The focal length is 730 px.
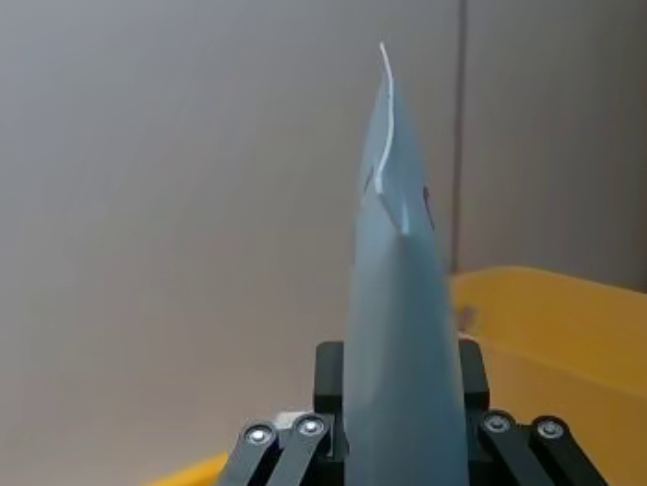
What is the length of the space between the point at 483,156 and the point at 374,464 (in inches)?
23.48

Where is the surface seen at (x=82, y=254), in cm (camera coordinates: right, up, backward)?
(-14.4, -0.6, -44.8)

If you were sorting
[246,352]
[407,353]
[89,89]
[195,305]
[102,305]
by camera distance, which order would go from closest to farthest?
[407,353] < [89,89] < [102,305] < [195,305] < [246,352]

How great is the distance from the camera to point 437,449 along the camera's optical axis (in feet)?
0.445

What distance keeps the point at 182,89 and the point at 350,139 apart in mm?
155

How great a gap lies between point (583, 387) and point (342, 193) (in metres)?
0.238

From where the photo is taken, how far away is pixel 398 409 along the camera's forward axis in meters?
0.133

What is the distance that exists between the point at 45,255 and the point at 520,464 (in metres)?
0.354

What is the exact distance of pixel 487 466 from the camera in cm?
14.9

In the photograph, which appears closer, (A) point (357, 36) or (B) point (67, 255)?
(B) point (67, 255)

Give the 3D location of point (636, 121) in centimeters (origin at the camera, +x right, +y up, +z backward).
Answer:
(39.9, 15.6, -89.7)

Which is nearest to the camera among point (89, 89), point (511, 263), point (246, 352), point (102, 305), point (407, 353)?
point (407, 353)

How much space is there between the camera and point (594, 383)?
44.2 cm

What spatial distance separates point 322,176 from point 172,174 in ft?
0.427

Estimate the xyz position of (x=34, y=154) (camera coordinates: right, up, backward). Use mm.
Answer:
(-162, 50, -418)

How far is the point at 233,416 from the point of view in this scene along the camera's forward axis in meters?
0.549

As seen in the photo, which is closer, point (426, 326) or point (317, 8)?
point (426, 326)

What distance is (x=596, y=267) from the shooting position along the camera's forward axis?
89.3 centimetres

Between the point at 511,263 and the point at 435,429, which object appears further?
the point at 511,263

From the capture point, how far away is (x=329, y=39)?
0.545 metres

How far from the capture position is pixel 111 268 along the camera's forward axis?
1.518 ft

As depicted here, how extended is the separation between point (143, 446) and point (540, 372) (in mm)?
271

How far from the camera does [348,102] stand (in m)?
0.570
